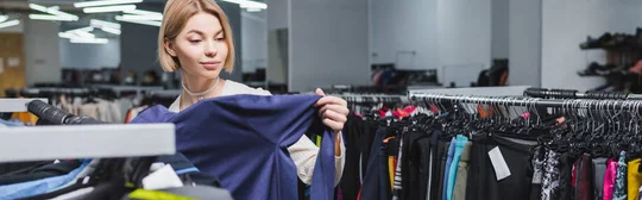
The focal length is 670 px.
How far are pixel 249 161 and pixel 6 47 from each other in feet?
44.1

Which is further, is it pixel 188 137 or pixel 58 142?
pixel 188 137

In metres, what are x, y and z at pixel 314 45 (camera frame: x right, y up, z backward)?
(-0.07, 0.55, -6.78)

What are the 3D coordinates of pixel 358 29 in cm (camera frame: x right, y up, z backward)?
(39, 74, -699)

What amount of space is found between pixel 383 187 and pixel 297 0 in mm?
4051

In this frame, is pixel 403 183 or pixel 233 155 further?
pixel 403 183

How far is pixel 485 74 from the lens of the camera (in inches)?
313

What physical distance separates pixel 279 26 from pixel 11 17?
851cm

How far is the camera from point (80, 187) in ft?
3.26

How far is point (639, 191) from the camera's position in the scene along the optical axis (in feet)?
6.51

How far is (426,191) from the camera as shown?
2771 mm

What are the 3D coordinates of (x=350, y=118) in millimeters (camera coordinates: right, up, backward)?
(148, -93, -3384)

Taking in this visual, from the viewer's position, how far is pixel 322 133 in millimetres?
1551

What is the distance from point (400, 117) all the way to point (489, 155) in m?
1.03

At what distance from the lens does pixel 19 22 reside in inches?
530

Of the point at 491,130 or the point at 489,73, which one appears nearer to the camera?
the point at 491,130

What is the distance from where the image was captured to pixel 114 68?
15074 millimetres

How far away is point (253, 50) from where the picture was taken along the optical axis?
489 inches

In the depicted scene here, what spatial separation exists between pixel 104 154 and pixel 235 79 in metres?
8.08

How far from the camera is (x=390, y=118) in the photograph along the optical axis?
126 inches

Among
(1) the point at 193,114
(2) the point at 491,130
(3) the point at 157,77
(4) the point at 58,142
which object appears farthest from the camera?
(3) the point at 157,77

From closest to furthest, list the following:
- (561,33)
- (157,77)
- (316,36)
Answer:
(561,33) < (316,36) < (157,77)

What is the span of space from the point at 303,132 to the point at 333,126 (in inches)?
2.7
